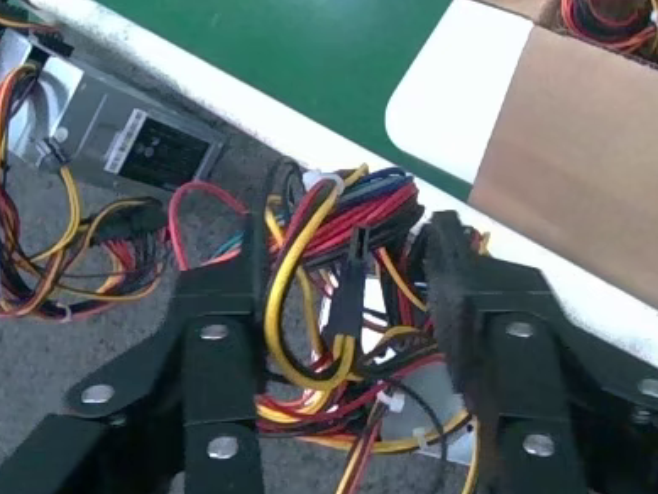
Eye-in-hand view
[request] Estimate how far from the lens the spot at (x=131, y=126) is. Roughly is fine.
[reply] Estimated at 481 mm.
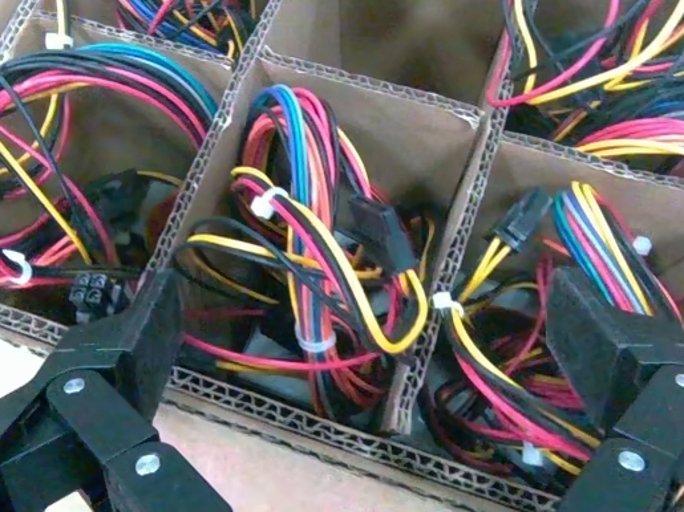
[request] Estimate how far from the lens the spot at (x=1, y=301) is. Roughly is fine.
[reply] Estimated at 185 mm.
